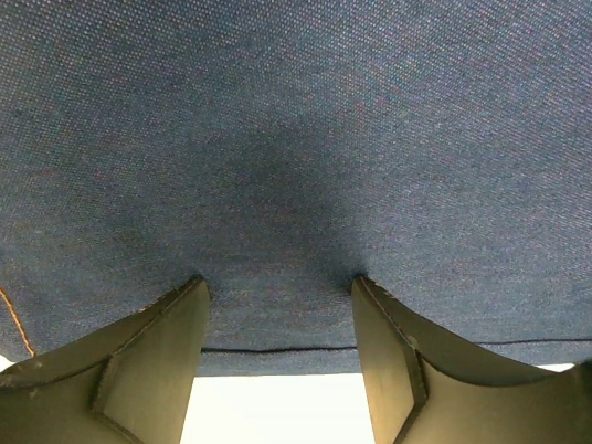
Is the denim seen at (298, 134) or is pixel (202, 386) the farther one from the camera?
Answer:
Pixel (202, 386).
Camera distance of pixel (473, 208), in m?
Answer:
0.131 metres.
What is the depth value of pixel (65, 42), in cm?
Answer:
10.0 centimetres.
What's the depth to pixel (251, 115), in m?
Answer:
0.112 metres.
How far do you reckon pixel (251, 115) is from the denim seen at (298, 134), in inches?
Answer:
0.5 inches.
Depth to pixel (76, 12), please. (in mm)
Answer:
95 millimetres.
